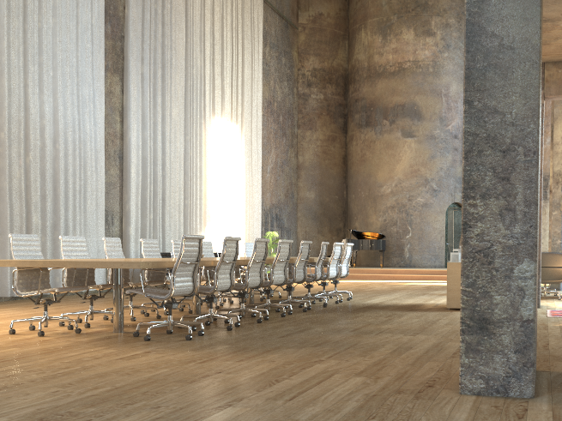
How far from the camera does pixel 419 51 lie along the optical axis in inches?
1025

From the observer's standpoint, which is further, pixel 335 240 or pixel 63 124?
pixel 335 240

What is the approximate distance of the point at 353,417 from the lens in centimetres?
385

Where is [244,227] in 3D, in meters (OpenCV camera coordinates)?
(-1.06, 0.51, 22.05)

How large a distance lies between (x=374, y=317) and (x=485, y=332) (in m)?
5.42

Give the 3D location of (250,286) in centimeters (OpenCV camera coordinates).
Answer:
(-37, 94, 922)

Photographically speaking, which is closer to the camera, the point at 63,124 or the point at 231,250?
the point at 231,250

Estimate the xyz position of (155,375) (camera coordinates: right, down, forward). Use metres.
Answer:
(-0.86, 1.14, 5.19)

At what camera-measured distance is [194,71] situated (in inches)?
760

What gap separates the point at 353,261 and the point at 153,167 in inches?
406

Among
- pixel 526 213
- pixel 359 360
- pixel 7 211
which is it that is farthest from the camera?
pixel 7 211

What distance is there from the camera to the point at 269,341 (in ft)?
23.5

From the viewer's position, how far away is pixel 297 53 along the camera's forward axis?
27.6 meters

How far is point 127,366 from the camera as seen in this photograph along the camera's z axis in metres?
5.62

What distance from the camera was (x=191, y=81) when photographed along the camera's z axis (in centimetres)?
1913

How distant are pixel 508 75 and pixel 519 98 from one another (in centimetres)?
15

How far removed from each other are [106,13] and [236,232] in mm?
7651

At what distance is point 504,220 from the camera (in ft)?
14.5

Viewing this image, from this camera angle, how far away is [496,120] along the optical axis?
4.48m

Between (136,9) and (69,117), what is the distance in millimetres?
3653

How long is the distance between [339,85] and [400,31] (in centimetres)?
321

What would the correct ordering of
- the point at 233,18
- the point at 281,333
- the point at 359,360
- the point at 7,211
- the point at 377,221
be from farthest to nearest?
the point at 377,221, the point at 233,18, the point at 7,211, the point at 281,333, the point at 359,360

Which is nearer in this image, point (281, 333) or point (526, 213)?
point (526, 213)
